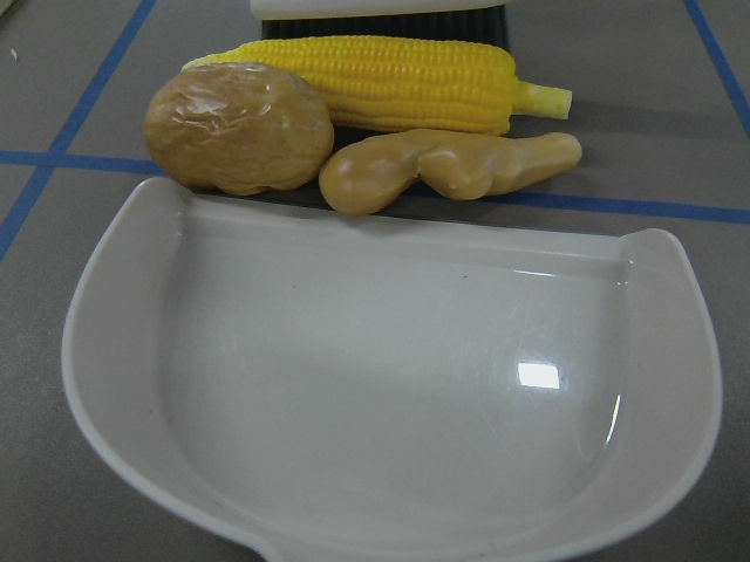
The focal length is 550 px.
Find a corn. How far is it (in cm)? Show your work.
Location: (387, 84)
Edge pixels: (374, 131), (380, 36)
Size in the image = √((380 − 374)² + (131 − 36)²) = 95 px
Actual size ≈ 4.7 cm
Depth = focal length × actual size / size in the image = 550 × 4.7 / 95 = 27.2 cm
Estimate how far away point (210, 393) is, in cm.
21.7
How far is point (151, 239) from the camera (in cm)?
24.8
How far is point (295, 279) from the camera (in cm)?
24.9
